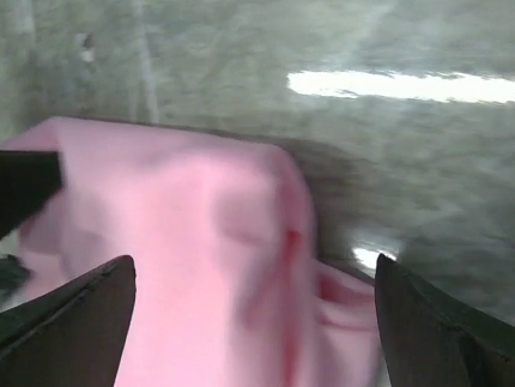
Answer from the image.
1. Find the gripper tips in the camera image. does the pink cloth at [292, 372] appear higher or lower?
lower
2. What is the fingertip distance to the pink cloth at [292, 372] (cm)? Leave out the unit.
4.2
